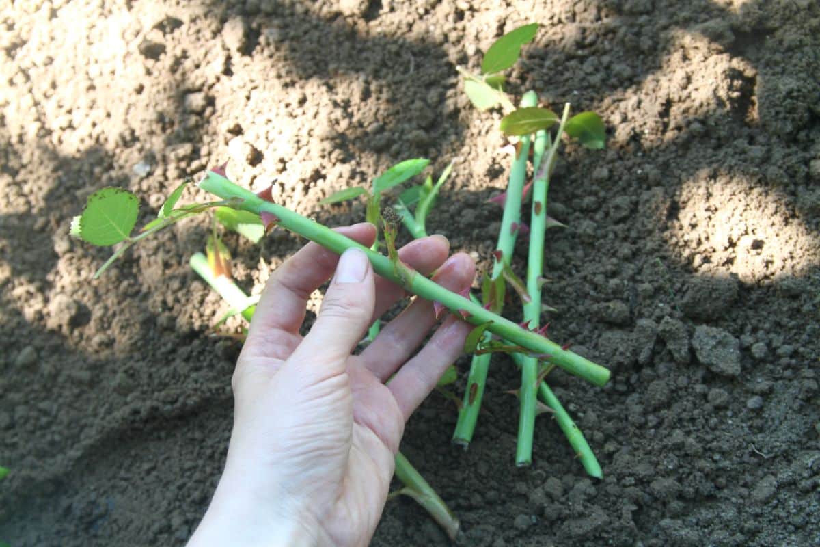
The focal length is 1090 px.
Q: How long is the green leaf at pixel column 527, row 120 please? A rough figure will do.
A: Approximately 0.04 meters
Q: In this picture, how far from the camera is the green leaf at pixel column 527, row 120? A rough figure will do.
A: Approximately 0.66 meters
